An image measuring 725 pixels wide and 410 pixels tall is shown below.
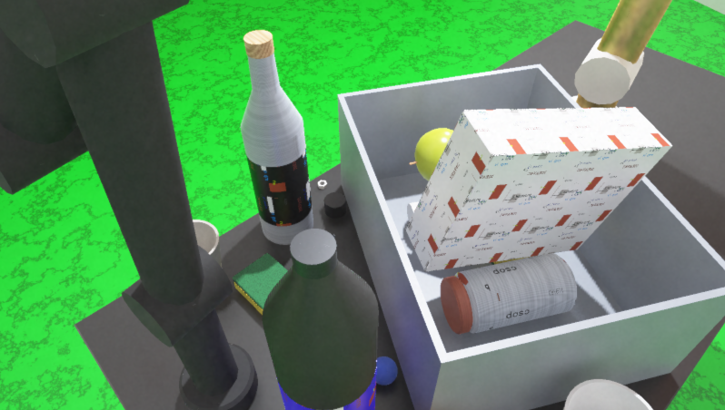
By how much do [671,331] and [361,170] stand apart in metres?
0.365

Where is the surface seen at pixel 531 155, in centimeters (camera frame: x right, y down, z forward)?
(15.0, -4.4, 45.9)

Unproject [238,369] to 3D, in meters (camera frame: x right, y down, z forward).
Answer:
(-0.137, 0.182, 0.565)

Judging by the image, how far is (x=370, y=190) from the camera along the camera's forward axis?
1.938 ft

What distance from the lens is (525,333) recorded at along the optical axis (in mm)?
632

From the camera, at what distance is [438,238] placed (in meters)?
0.536

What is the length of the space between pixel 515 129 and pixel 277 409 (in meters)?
0.391

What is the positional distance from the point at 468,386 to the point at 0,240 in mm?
1872

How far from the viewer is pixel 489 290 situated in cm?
59.0

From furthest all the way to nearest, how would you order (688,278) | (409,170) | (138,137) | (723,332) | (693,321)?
(723,332) → (409,170) → (688,278) → (693,321) → (138,137)

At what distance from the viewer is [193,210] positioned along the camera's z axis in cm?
186.3

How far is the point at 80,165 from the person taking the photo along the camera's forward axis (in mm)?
2035

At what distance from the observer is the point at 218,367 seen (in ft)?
1.680

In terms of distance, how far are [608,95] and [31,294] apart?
1709mm

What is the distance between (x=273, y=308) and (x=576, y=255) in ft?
1.641

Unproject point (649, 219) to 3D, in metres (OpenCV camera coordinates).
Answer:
(0.320, 0.017, 0.578)

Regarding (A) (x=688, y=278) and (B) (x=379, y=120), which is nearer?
(A) (x=688, y=278)

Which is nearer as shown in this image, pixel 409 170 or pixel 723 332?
pixel 409 170

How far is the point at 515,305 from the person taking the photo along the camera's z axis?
592mm

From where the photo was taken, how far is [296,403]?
1.373 ft

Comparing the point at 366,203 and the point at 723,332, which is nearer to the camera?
the point at 366,203

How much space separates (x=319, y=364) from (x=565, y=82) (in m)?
0.858

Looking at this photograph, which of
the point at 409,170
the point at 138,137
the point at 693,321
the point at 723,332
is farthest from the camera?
the point at 723,332
